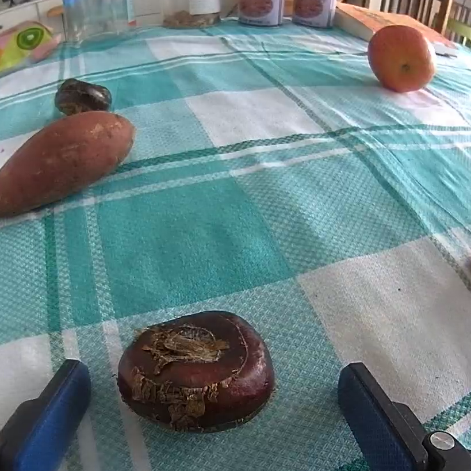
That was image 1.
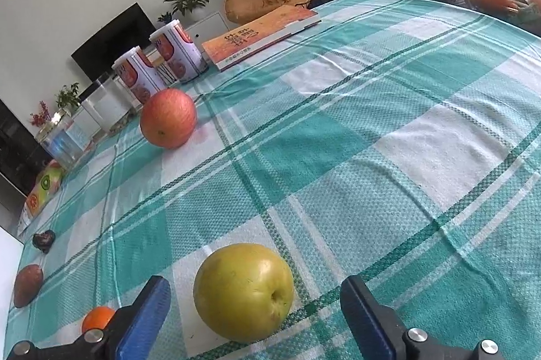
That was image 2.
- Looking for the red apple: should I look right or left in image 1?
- Right.
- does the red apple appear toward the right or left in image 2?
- Left.
